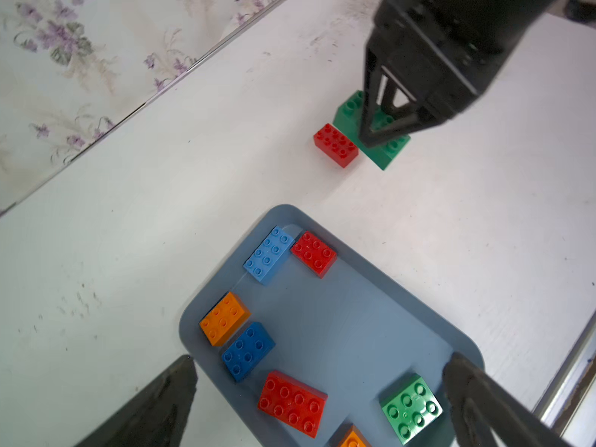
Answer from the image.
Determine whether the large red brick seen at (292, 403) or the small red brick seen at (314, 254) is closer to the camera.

The large red brick is in front.

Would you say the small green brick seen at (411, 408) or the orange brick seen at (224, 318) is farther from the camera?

Farther: the orange brick

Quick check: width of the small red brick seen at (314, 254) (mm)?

I'd estimate 33 mm.

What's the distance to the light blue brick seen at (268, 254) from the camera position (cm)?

Close to 31.7 cm.

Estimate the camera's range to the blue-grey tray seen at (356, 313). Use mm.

296 mm.

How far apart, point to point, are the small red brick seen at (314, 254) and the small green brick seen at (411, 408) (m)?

They're about 0.174 m apart.

